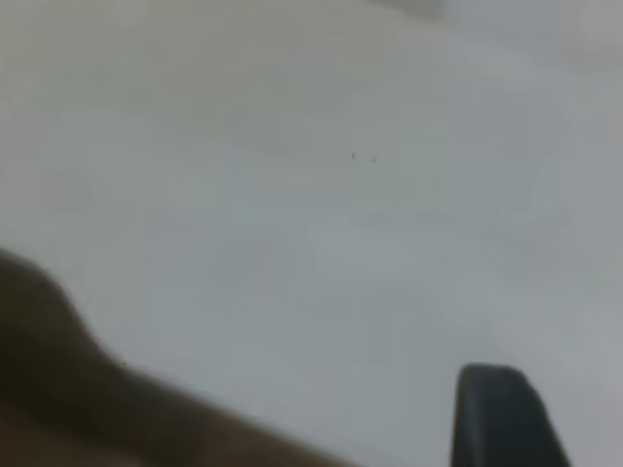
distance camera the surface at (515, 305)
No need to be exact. Depth: 0.44 m.
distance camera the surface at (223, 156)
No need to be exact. Depth: 0.45 m.
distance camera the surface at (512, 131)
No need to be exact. Depth: 0.46 m.
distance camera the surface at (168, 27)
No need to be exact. Depth: 0.46 m.
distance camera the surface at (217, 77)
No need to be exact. Depth: 0.46 m.
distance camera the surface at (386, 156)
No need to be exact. Depth: 0.45 m.
